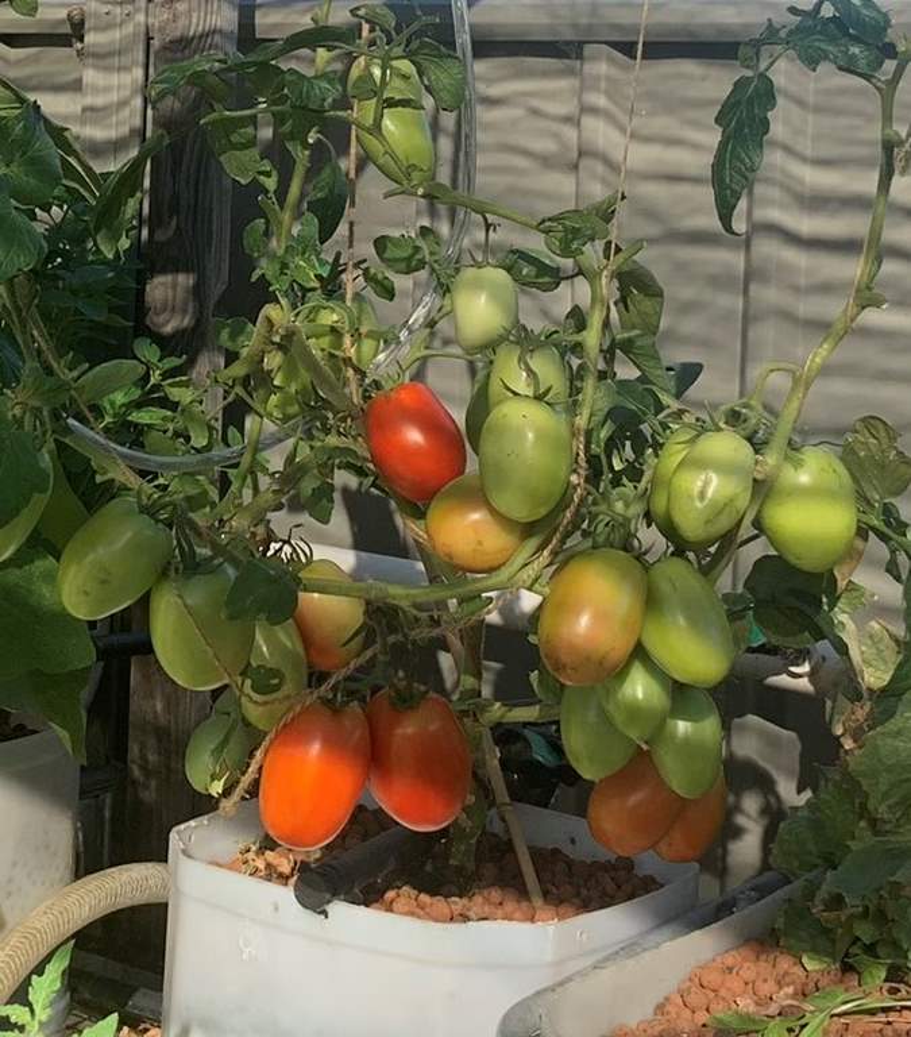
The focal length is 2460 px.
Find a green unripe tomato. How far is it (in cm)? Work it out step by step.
Location: (686, 625)
Endpoints: (663, 558), (709, 686)
Apparent size = √((709 − 663)² + (686 − 558)²) = 136 px
Actual size ≈ 6.5 cm
Distance = focal length × actual size / apparent size = 2460 × 6.5 / 136 = 117.6 cm
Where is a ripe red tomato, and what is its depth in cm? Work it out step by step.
Location: (315, 775)
Endpoints: (286, 845), (347, 706)
Apparent size = √((347 − 286)² + (845 − 706)²) = 152 px
Actual size ≈ 8.0 cm
Distance = focal length × actual size / apparent size = 2460 × 8.0 / 152 = 129.5 cm
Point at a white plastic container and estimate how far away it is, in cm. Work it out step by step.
Location: (371, 949)
Endpoints: (169, 958), (691, 905)
Apparent size = √((691 − 169)² + (958 − 905)²) = 525 px
Actual size ≈ 29.3 cm
Distance = focal length × actual size / apparent size = 2460 × 29.3 / 525 = 137.3 cm
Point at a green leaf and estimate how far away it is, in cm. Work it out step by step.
Location: (740, 142)
Endpoints: (722, 226), (760, 72)
Apparent size = √((760 − 722)² + (226 − 72)²) = 159 px
Actual size ≈ 7.8 cm
Distance = focal length × actual size / apparent size = 2460 × 7.8 / 159 = 120.7 cm
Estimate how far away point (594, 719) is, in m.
1.226
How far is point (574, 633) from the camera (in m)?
1.155
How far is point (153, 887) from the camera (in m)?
1.599
